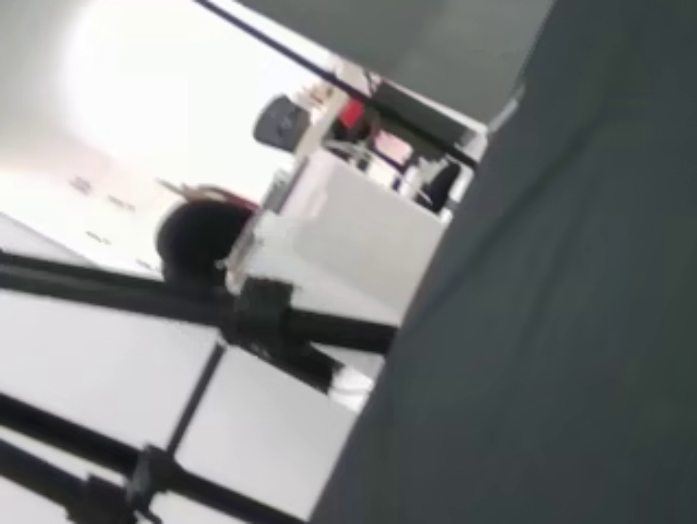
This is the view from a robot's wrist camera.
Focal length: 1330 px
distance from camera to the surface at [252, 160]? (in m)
6.9
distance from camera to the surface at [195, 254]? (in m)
3.3
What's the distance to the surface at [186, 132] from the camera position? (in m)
6.9
